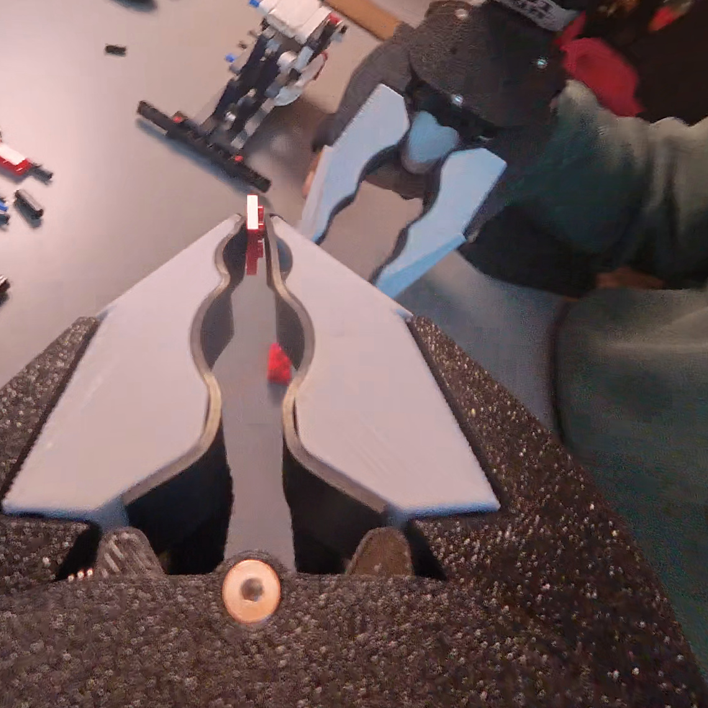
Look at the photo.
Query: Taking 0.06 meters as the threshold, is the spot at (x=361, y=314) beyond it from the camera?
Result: Yes.
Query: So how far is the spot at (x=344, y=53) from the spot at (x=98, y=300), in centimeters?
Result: Looks like 48.5 centimeters.
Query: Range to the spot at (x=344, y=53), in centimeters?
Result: Around 55.3 centimeters.
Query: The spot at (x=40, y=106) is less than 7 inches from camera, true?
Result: No.
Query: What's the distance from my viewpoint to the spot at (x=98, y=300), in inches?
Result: The camera is 8.6 inches from the spot at (x=98, y=300).
